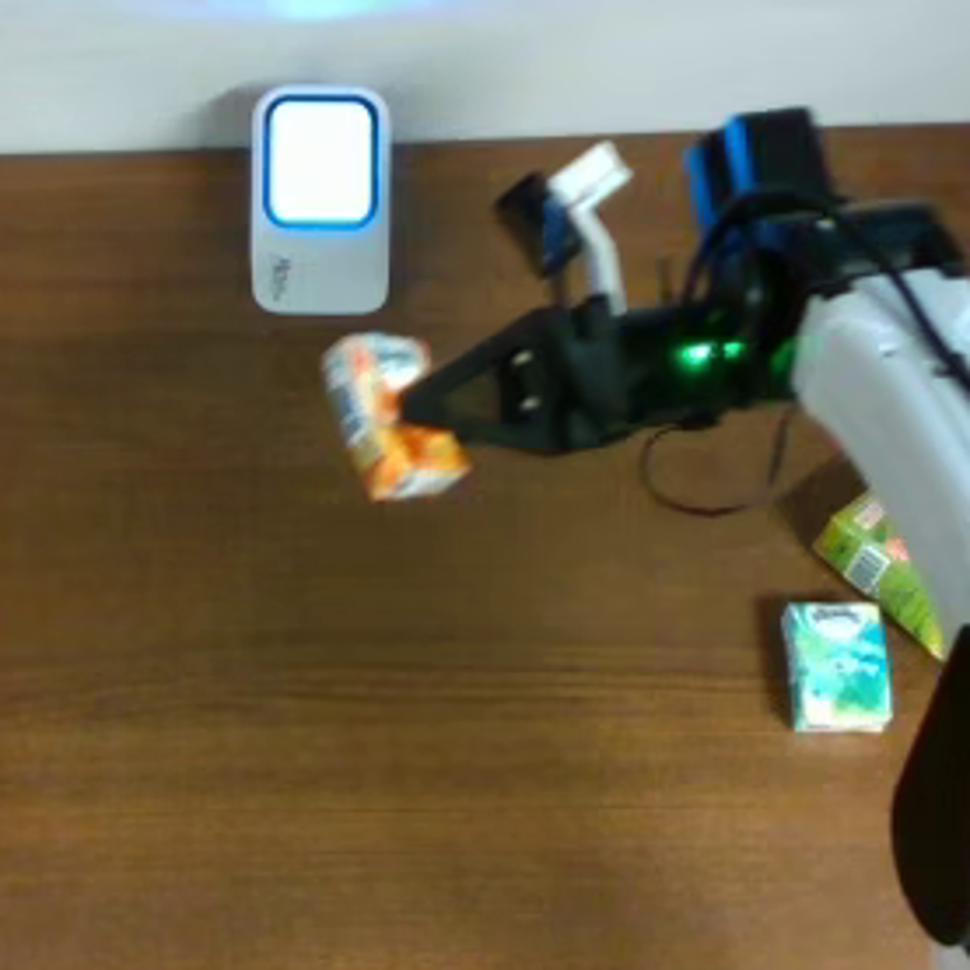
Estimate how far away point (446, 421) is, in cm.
75.2
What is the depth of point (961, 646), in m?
0.510
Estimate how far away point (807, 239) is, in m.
0.644
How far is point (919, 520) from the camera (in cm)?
58.0
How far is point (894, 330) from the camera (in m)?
0.606
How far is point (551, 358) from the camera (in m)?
0.730
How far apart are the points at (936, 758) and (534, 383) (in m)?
0.277
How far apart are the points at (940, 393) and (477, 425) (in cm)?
22.5
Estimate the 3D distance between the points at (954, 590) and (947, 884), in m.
0.101
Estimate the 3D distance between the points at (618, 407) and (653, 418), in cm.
4.3
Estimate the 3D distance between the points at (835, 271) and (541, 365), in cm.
15.0
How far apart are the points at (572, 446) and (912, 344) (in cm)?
17.1
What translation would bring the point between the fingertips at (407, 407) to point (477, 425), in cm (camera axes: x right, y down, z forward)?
3.2, 1.0, -1.1
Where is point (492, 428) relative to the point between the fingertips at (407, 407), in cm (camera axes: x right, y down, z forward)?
3.8, 1.2, -1.4
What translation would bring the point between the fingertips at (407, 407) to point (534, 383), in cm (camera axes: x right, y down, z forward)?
5.7, -0.9, -1.9
